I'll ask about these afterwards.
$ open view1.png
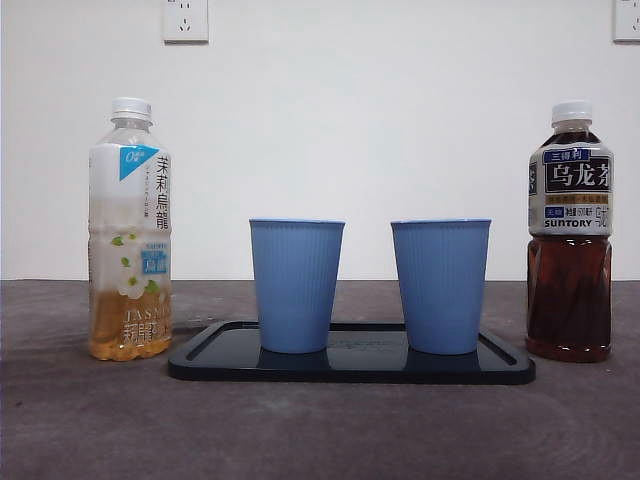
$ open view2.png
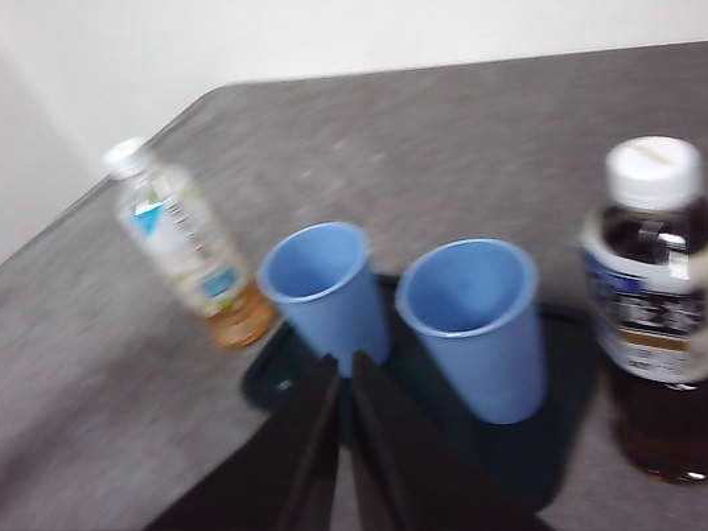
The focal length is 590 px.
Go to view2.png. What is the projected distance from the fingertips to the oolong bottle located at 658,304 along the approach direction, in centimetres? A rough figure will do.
11cm
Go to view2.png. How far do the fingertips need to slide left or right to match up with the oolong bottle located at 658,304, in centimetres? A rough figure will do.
Right by 13cm
